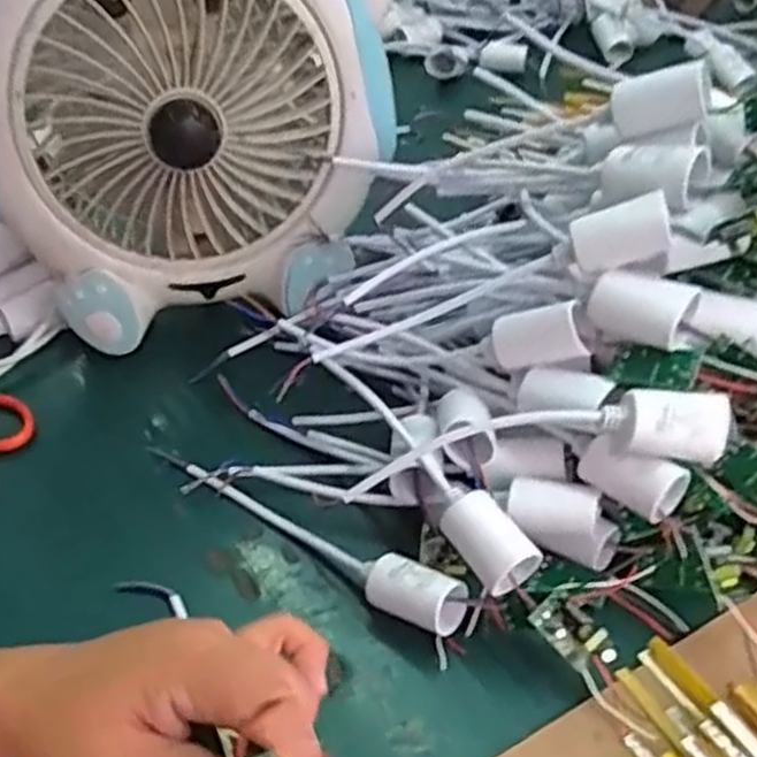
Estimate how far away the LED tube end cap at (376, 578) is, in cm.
46.3
